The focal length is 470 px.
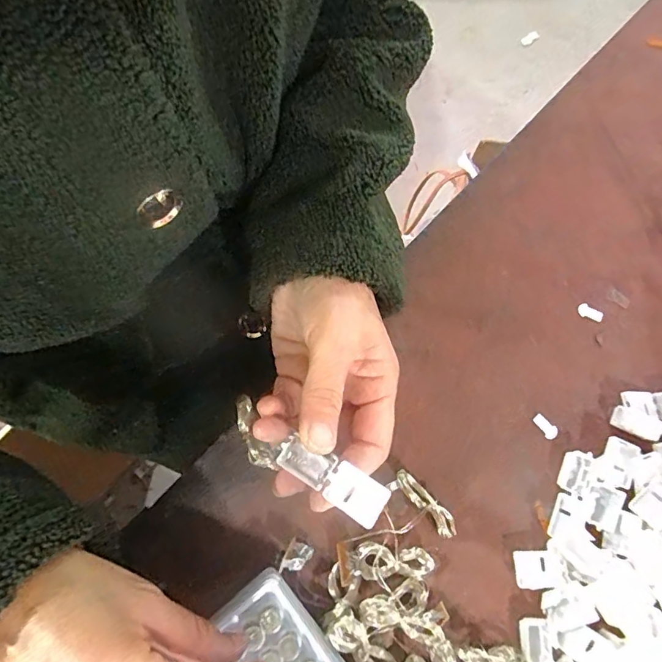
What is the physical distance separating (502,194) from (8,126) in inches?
12.26

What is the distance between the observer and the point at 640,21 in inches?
15.96

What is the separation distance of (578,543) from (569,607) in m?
0.04

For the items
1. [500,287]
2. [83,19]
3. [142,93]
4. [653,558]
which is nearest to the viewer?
[83,19]

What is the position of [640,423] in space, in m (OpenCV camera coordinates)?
(0.201, 0.060, 0.307)

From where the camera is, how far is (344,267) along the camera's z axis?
237 mm

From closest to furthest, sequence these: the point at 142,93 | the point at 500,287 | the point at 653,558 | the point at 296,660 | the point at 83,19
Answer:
the point at 83,19 < the point at 142,93 < the point at 296,660 < the point at 653,558 < the point at 500,287

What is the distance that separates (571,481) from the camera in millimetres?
303

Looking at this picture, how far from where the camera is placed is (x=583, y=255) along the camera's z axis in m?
0.35

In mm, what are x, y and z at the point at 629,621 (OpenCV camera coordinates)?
(170, 165, 268)

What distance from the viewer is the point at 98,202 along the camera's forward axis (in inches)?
7.58

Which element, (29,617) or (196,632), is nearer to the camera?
(29,617)

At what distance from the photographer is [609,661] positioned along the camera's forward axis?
26.7 centimetres

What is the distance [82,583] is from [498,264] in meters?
0.31

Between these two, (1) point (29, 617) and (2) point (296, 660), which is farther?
(2) point (296, 660)

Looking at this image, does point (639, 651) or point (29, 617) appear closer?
point (29, 617)

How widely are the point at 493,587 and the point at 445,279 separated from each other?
0.653 ft

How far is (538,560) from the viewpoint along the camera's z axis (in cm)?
28.5

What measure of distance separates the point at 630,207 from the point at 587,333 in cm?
11.1

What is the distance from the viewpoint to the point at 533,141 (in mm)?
372

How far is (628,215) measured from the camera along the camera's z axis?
1.175ft

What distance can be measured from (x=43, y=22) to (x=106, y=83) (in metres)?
0.02

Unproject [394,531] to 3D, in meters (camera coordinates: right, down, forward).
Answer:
(0.038, 0.121, 0.285)
